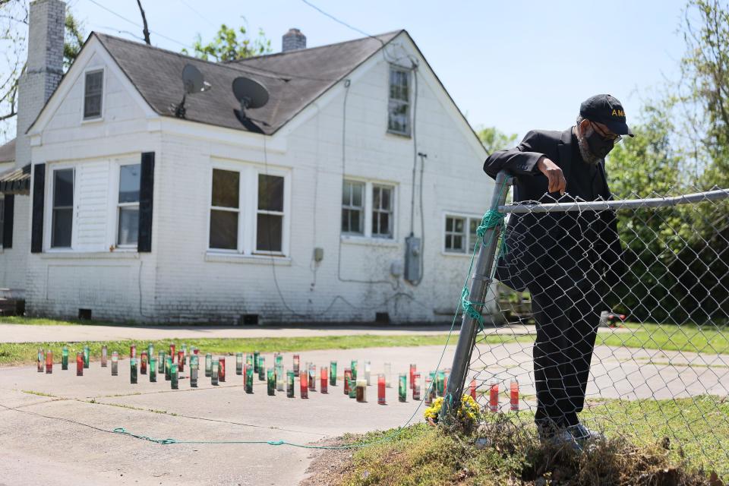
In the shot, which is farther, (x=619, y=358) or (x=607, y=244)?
(x=619, y=358)

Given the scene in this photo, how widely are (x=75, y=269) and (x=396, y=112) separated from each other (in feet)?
28.0

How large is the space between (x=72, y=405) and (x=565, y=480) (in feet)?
14.2

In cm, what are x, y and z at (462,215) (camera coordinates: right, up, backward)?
(258, 73, -2231)

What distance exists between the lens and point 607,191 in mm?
5234

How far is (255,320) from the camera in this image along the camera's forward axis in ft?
58.8

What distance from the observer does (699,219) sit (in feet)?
80.6

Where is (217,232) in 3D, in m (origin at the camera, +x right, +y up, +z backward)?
(-3.02, 0.21, -17.30)

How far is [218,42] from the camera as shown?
39.9 metres

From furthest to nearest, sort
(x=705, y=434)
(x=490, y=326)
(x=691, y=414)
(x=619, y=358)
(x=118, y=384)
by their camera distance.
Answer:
(x=490, y=326)
(x=619, y=358)
(x=118, y=384)
(x=691, y=414)
(x=705, y=434)

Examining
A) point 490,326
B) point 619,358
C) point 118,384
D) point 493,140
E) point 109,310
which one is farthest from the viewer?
point 493,140

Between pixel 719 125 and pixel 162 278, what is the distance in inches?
671

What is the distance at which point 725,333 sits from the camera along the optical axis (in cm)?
1733

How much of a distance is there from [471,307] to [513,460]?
93 centimetres

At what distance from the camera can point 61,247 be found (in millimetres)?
18016

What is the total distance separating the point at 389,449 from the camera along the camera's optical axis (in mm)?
4859

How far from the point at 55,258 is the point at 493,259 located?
48.7 feet

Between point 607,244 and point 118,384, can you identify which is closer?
point 607,244

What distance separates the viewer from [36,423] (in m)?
6.16

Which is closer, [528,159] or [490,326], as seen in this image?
[528,159]

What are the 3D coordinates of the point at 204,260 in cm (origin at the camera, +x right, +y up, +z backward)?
(-322, -36, -1698)

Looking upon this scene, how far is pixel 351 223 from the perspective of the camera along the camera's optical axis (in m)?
19.8

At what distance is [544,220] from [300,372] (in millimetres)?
3961
